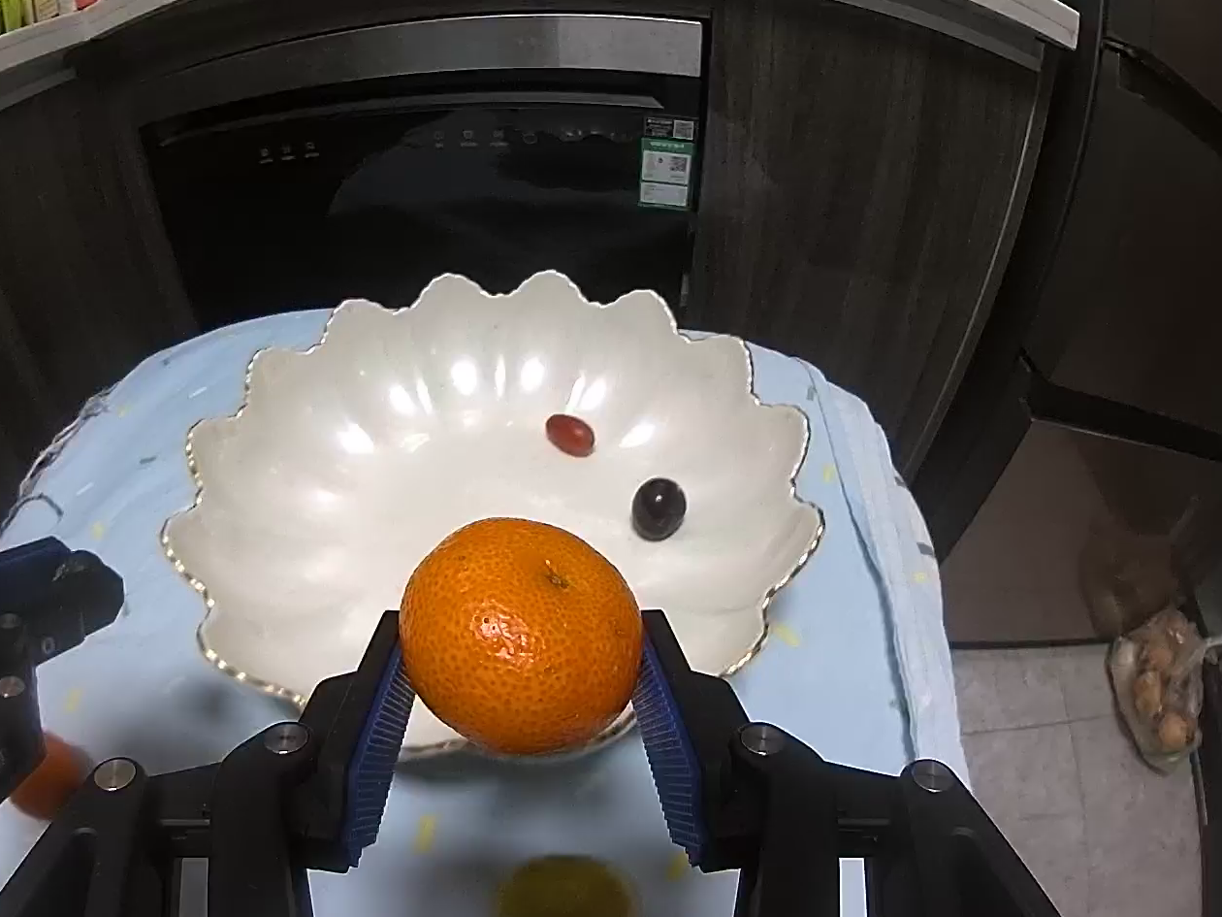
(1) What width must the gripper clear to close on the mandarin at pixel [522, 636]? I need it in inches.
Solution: 1.7 inches
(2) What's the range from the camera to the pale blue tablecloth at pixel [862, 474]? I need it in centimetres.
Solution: 30.4 centimetres
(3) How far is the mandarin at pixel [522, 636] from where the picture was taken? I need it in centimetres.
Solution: 9.2 centimetres
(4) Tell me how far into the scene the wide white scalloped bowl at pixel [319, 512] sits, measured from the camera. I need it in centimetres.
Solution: 30.0 centimetres
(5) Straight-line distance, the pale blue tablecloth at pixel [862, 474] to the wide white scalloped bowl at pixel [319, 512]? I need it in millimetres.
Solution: 300 millimetres
